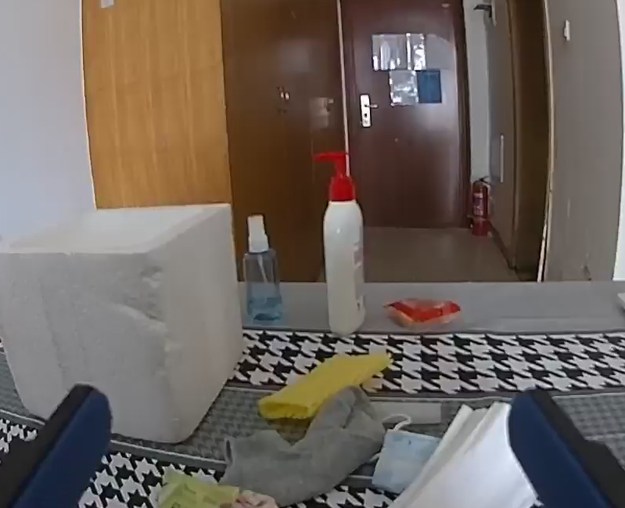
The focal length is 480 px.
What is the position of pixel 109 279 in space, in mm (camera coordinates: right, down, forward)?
(-140, 17, 309)

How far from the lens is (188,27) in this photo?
145.2 cm

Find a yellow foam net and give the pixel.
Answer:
(324, 386)

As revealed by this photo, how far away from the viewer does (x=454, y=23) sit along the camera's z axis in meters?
3.42

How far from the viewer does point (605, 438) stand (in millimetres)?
301

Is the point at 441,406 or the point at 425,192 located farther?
the point at 425,192

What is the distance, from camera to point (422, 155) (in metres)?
3.79

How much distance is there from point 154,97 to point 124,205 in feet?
1.37

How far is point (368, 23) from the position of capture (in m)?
3.58

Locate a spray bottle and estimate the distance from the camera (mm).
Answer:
(261, 279), 562 mm

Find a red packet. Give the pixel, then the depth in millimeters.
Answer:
(422,311), 520 millimeters

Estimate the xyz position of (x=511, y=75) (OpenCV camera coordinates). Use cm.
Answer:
(119.9, -106.9, 256.2)

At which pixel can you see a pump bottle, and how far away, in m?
(343, 252), 0.500 m

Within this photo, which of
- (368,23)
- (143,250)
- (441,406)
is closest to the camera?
(143,250)

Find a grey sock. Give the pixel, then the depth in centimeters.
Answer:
[308, 448], 31.3 centimeters

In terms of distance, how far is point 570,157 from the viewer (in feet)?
5.54

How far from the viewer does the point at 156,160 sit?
1.62 metres

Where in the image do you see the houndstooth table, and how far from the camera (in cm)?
(582, 362), 41.4 cm

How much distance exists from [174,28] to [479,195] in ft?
9.19

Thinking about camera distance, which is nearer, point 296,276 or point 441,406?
point 441,406

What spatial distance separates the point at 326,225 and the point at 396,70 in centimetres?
352.5

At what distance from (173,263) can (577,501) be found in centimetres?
30.3

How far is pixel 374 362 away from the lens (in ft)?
1.33
